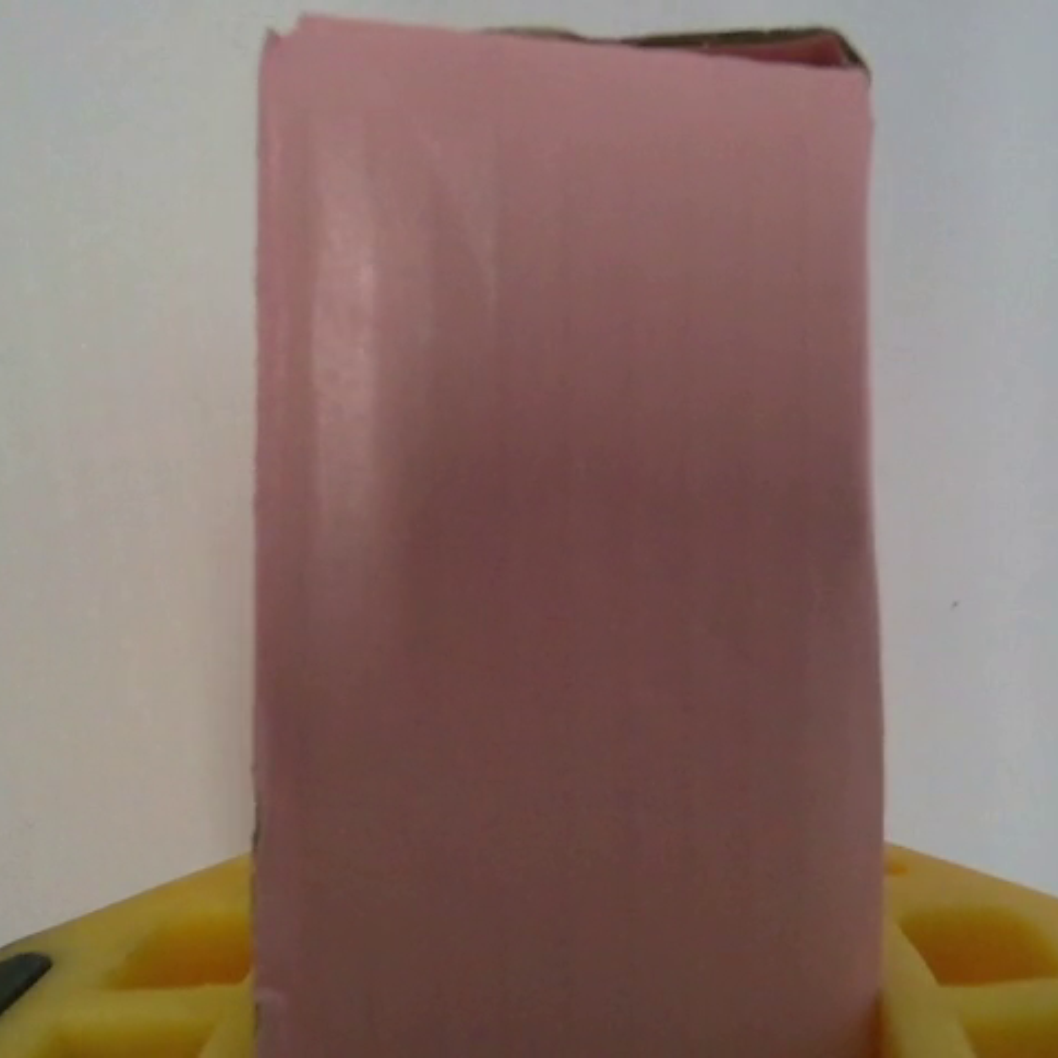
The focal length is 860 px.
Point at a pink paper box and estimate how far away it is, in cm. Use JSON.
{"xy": [565, 554], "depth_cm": 5.4}
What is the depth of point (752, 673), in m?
0.056
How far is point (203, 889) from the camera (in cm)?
7.2
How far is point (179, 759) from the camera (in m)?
0.136
